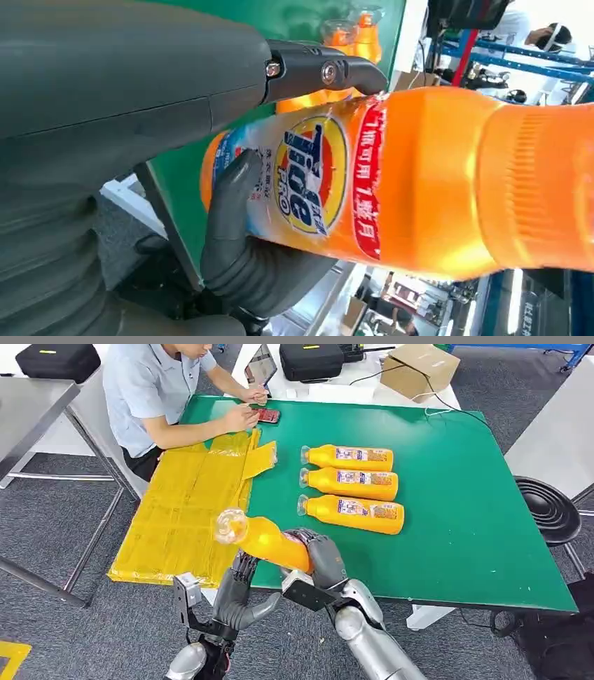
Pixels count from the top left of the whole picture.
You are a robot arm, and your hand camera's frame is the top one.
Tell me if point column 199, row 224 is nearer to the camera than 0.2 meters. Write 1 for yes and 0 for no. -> 0
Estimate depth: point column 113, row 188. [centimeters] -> 93 centimeters
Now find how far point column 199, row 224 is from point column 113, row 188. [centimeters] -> 70 centimeters
